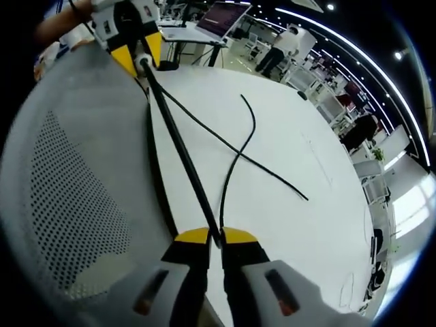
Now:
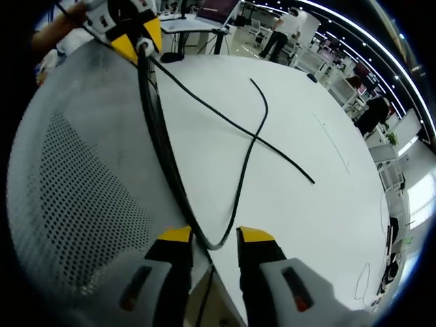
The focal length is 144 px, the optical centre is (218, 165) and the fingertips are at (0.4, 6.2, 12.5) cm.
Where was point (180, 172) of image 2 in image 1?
[164, 182]
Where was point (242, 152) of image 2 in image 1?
[226, 167]
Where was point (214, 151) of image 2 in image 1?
[198, 164]
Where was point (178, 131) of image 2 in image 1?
[164, 142]
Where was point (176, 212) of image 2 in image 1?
[159, 220]
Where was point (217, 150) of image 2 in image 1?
[201, 164]
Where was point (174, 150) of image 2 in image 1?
[159, 161]
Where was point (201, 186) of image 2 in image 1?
[183, 197]
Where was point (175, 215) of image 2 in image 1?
[158, 223]
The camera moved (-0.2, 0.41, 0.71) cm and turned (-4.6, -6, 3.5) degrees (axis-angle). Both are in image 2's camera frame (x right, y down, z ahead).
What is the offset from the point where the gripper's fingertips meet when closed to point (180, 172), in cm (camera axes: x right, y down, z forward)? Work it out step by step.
Match in image 1: (164, 182)
Lens distortion: small
Without the rotation = (164, 182) rotated by (4.6, 6, -3.5) degrees = (182, 173)
Parallax in x = 182 - 180 = 2 px, too small to triangulate
Depth ≈ 26.3 cm
Right of the camera = (x - centre x) * depth / focal length = (180 - 218) * 26.3 / 144 = -6.9 cm
Down from the camera = (y - centre y) * depth / focal length = (172 - 165) * 26.3 / 144 = 1.3 cm
Offset = (right, down, depth) - fingertips = (-6.9, 1.3, 26.3) - (0.4, 6.2, 12.5) = (-7.3, -4.9, 13.8) cm
Would closing now pinch that exact spot? no
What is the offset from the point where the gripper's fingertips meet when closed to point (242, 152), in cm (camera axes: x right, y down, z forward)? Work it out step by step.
Match in image 1: (226, 167)
Lens distortion: small
Without the rotation = (226, 167) rotated by (4.6, 6, -3.5) degrees = (241, 154)
Parallax in y = 154 - 152 = 2 px, too small to triangulate
Depth ≈ 31.3 cm
Right of the camera ≈ 5.4 cm
Down from the camera ≈ -2.9 cm
Offset = (right, down, depth) - fingertips = (5.4, -2.9, 31.3) - (0.4, 6.2, 12.5) = (5.0, -9.1, 18.8) cm
Would closing now pinch that exact spot? no
